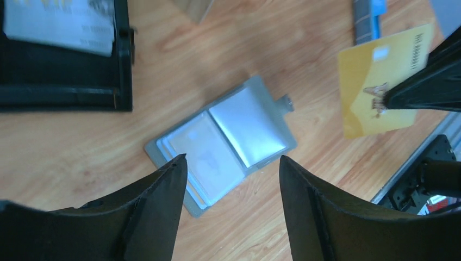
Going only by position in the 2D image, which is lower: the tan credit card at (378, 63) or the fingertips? In the 2D image, the fingertips appear lower than the tan credit card at (378, 63).
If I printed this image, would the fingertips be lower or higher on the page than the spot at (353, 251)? The fingertips are higher in the image.
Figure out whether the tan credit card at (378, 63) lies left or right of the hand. To reach the tan credit card at (378, 63), the hand has to go right.
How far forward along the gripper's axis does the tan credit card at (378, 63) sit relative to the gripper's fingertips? For the fingertips to be even with the tan credit card at (378, 63), the arm must advance 5.2 centimetres.
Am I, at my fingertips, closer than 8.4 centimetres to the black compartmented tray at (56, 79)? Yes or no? No
